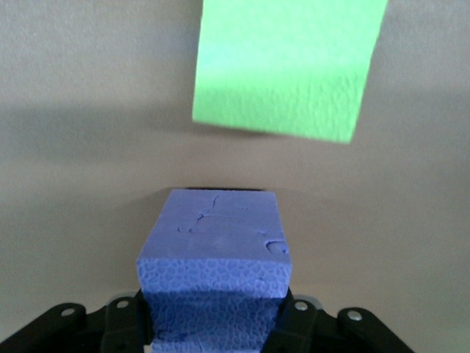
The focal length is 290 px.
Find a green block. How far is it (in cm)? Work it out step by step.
Location: (286, 66)
Edge pixels: (198, 53), (368, 72)
Size in pixels = sqrt((368 - 198)^2 + (72 - 53)^2) = 171 px
Real size ≈ 5.7 cm
Depth = focal length * real size / size in pixels = 290 * 5.7 / 171 = 9.7 cm
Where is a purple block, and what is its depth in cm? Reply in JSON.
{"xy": [217, 235], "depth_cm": 12.1}
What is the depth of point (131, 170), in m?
0.166
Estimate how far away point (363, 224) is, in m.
0.183
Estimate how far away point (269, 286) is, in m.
0.112
